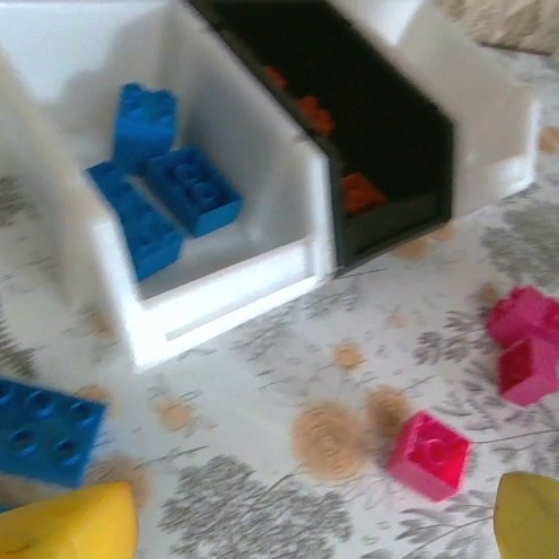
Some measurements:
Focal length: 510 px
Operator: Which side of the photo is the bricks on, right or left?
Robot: left
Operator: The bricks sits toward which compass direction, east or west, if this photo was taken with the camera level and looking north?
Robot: west
